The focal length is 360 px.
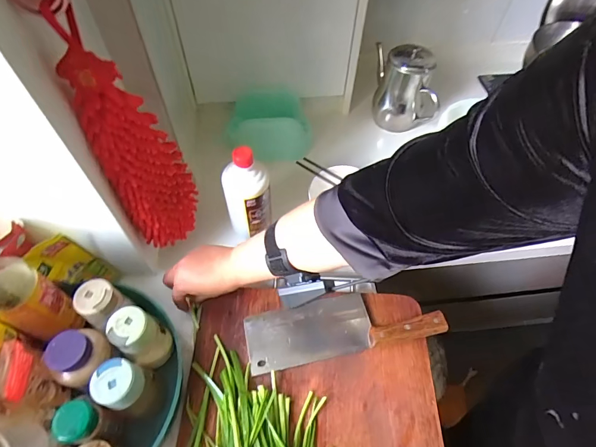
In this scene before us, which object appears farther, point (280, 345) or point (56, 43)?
point (280, 345)

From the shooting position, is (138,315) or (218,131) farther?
(218,131)

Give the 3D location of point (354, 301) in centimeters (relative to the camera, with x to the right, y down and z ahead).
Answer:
(8.9, 12.3, 57.1)

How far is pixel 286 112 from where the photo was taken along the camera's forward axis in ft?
2.800

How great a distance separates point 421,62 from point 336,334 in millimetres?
594

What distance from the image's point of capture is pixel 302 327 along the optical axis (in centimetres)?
55.5

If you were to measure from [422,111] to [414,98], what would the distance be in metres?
0.038

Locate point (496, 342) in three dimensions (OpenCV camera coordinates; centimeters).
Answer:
(69.6, 41.5, 126.9)

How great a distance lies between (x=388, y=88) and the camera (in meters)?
0.788

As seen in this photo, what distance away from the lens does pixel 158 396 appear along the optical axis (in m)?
0.488

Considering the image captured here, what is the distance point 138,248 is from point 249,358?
9.67 inches

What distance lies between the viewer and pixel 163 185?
52.6 centimetres

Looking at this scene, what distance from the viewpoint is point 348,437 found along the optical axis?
47.8cm

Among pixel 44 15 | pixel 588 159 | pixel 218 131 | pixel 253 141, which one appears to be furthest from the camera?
pixel 218 131

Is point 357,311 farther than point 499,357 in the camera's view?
No

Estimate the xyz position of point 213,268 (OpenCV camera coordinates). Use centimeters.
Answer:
(-12.1, 6.4, 51.8)

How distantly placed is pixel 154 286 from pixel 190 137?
0.975ft

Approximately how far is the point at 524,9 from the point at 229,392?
42.71 inches

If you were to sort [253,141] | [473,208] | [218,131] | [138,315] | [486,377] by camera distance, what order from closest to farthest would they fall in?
[473,208], [138,315], [253,141], [218,131], [486,377]

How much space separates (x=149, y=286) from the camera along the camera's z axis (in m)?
0.618

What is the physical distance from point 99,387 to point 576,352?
44.4 cm

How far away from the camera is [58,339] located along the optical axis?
42.0 centimetres

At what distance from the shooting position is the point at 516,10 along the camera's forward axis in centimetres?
90.3
